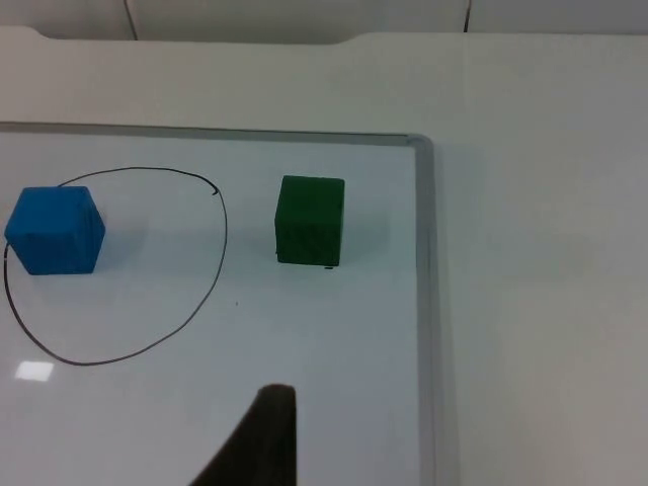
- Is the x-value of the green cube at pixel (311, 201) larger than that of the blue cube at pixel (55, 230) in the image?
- yes
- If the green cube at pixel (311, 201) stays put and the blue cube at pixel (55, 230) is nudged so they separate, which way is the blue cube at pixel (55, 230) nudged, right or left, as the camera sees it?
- left
